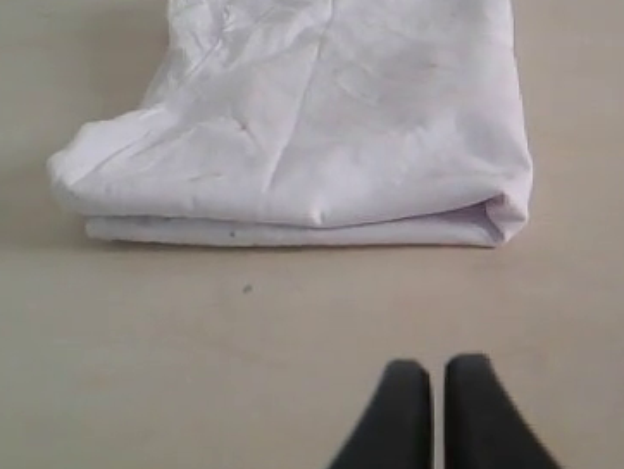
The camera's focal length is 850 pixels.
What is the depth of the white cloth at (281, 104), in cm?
44.3
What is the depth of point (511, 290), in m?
0.376
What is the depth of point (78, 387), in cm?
35.6
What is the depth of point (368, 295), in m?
0.382
